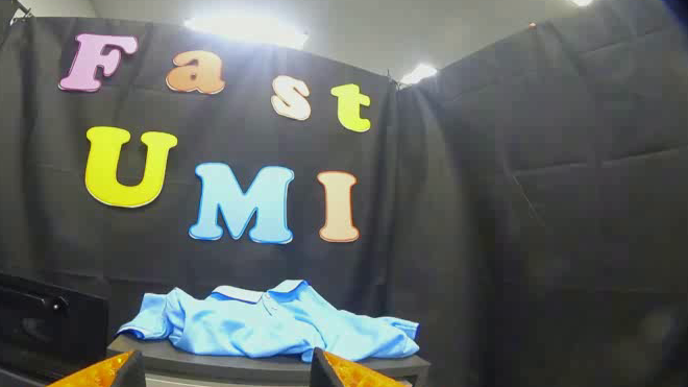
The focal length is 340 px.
Distance of pixel (317,166) from the lens in centimeters? Return JSON. -> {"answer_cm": 129}
What depth would a depth sensor at the camera report for the light blue collared shirt located at (271,321) in centimeters? Return JSON. -> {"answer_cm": 39}
I need to know if pixel (100,61) is closer than 50 centimetres to the camera. Return JSON. -> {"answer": false}
Camera distance of pixel (220,56) in centimeters? Return JSON. -> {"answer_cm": 126}
camera to pixel (393,43) longer than camera to pixel (42,41)? Return JSON. -> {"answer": true}
